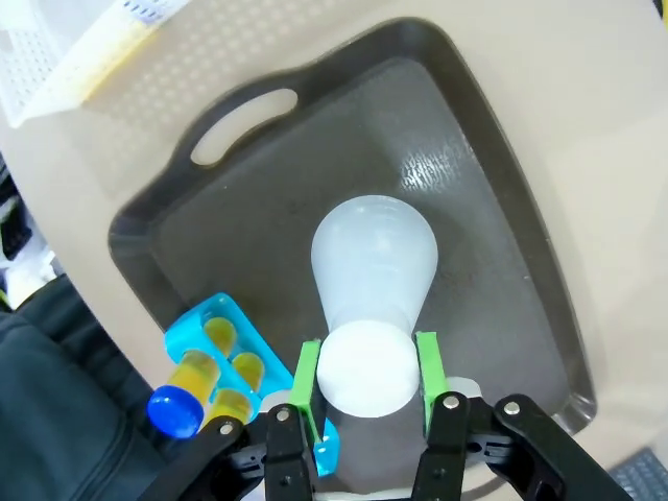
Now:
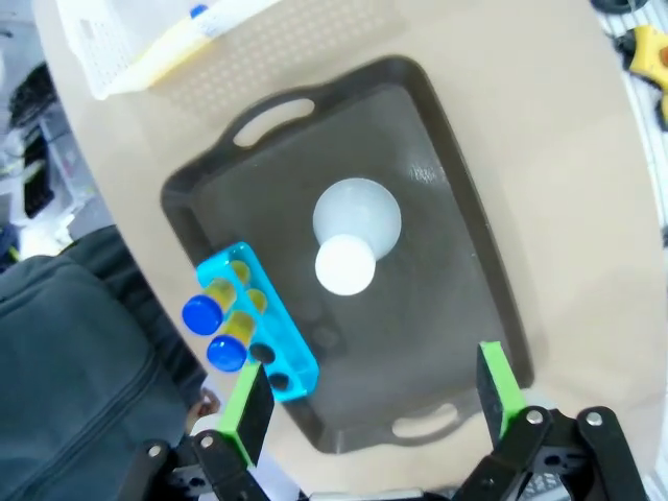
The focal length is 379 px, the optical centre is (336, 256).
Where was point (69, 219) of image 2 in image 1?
[51, 256]
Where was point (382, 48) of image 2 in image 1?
[386, 11]
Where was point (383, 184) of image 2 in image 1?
[404, 198]
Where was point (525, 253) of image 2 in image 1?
[584, 266]
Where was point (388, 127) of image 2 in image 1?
[403, 118]
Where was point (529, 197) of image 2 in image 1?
[587, 196]
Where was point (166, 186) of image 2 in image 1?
[113, 229]
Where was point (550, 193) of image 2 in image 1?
[609, 188]
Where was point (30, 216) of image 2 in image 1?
[10, 258]
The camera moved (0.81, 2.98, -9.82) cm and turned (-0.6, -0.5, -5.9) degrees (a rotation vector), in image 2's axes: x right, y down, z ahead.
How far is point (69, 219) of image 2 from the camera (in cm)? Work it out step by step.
In image 1: (51, 256)
Lens distortion: too large to triangulate
Depth by eye: about 132.6 cm
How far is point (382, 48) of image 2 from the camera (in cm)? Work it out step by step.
In image 1: (386, 11)
Lens distortion: too large to triangulate
Depth by eye: about 31.7 cm
